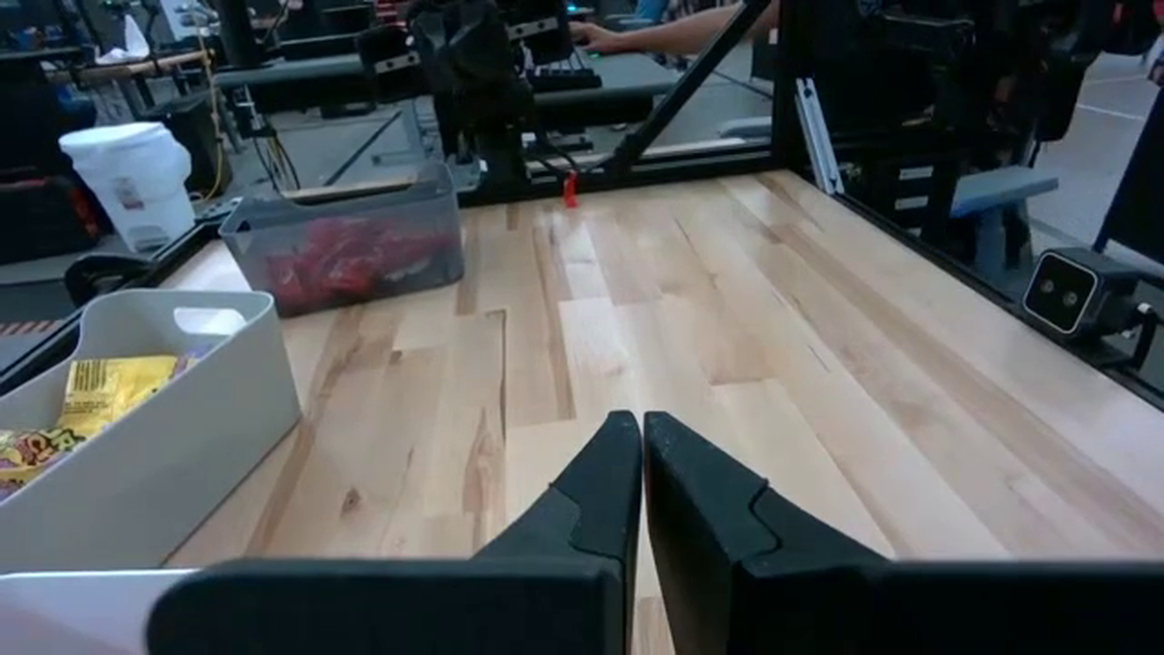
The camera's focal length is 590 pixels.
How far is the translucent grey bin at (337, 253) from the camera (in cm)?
47.9
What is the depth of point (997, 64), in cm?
72.0
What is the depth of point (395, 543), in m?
0.290
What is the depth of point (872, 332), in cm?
41.3
